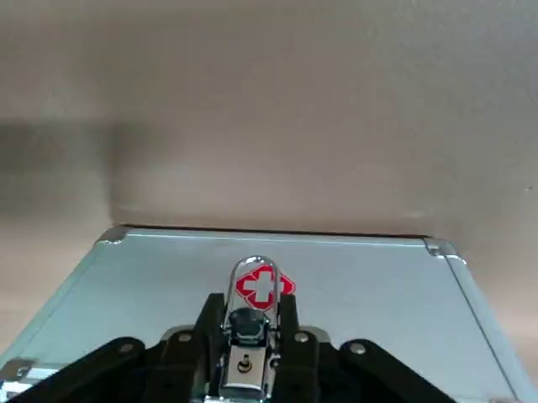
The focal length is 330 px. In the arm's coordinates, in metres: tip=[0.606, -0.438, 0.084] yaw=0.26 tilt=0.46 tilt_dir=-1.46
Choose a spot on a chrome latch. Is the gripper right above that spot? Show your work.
Chrome latch: pixel (245, 346)
Where the gripper would land: (253, 311)
Error right in the picture: about -0.001 m
Error up in the picture: about 0.000 m
Picture right, in the arm's axes = (cos(yaw), sin(yaw)) = (cos(0.26), sin(0.26)) = (0.966, 0.257)
Picture up, in the arm's axes = (-sin(yaw), cos(yaw)) = (-0.257, 0.966)
Move = error right * picture right + error up * picture up = -0.001 * (0.966, 0.257) + 0.000 * (-0.257, 0.966) = (-0.001, 0.000) m
Goal = tip + move = (0.606, -0.438) + (-0.001, 0.000) = (0.605, -0.438) m
Length of the move = sqrt((-0.001)^2 + 0.000^2) = 0.001 m
Lined up (within 0.02 m)? 0.001 < 0.02, so yes
